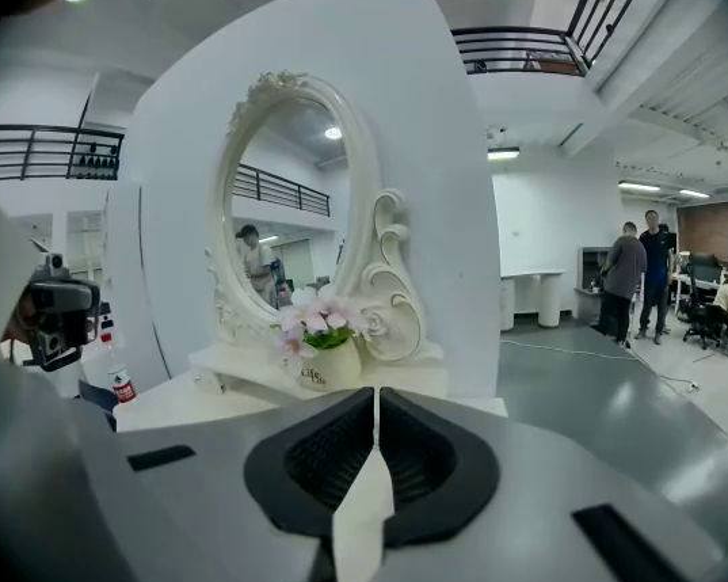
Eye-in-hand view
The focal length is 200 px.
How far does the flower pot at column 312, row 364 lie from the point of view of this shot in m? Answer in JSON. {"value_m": 0.327}
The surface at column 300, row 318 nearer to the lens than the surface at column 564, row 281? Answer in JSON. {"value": true}
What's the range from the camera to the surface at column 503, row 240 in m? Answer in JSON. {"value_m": 2.417}
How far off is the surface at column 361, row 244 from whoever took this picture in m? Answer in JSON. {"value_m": 0.358}
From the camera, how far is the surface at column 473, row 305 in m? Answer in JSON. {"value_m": 0.343}
